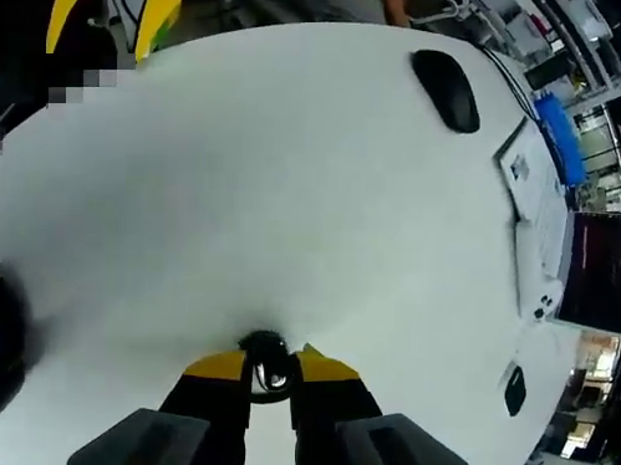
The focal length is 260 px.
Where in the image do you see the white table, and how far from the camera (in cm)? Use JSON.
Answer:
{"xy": [260, 188], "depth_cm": 13.8}

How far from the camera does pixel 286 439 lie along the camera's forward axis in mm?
125

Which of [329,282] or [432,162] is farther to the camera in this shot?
[432,162]

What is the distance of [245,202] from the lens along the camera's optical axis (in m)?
0.134

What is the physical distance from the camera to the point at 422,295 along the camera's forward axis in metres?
0.175

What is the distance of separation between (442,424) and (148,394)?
248mm

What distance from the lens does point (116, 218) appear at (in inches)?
4.18

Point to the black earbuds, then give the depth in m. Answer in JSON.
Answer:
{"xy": [266, 354], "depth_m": 0.113}

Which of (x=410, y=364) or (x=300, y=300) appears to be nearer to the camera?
(x=300, y=300)

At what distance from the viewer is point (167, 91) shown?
0.402ft

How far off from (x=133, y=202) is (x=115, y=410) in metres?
0.120

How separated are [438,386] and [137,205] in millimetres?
253

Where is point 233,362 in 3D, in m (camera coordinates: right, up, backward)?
(-0.028, -0.050, -0.088)

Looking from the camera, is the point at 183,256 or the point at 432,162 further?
the point at 432,162

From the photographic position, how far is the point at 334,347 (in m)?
0.144

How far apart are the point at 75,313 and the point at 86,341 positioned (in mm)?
16

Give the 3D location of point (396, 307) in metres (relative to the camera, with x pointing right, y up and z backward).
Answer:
(0.058, -0.050, -0.164)

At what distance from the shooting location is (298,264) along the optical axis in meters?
0.141

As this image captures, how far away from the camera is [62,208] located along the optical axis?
0.093 meters
